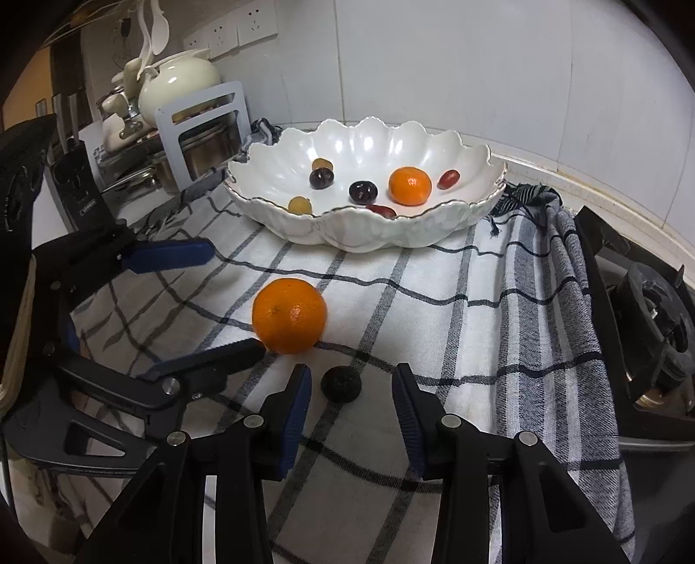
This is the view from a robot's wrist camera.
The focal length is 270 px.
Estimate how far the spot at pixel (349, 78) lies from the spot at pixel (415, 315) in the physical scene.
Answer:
~36.7 centimetres
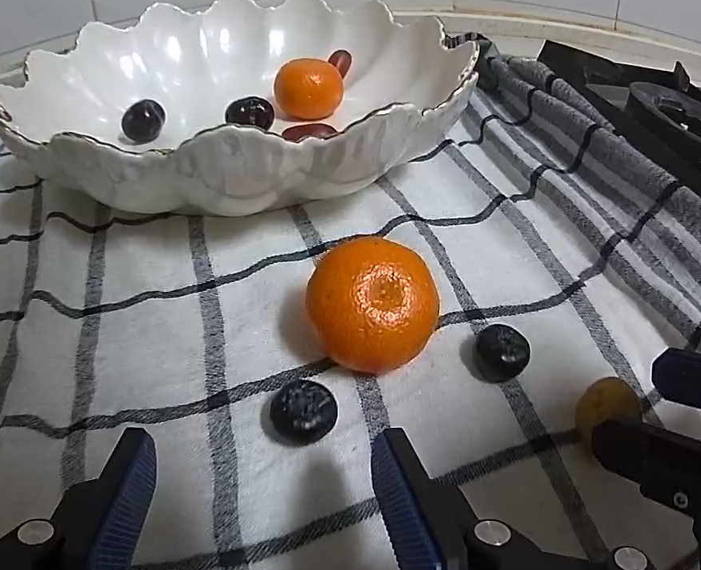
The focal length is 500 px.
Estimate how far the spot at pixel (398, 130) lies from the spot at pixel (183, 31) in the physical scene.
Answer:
~25.4 centimetres
